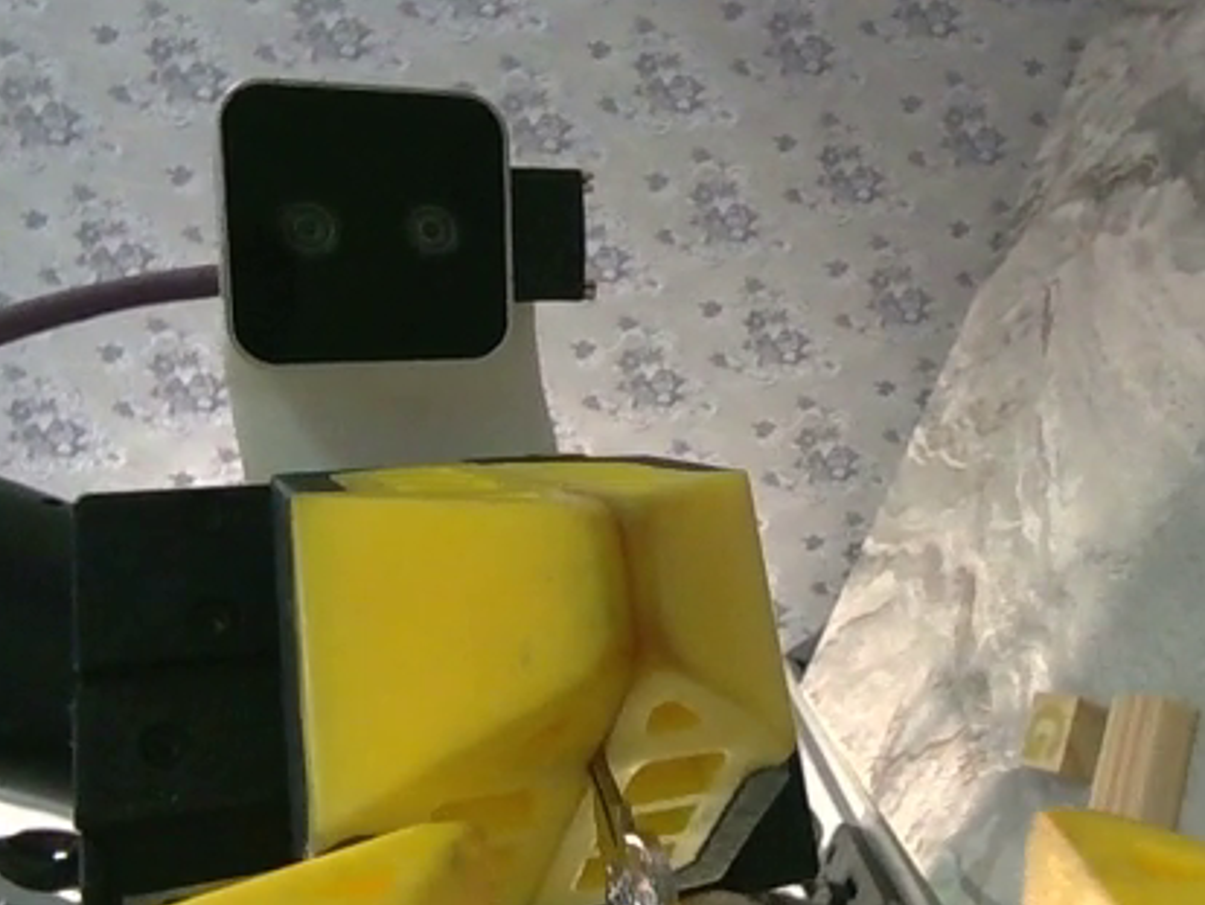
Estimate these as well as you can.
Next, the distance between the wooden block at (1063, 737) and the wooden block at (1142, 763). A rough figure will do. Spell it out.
Five centimetres
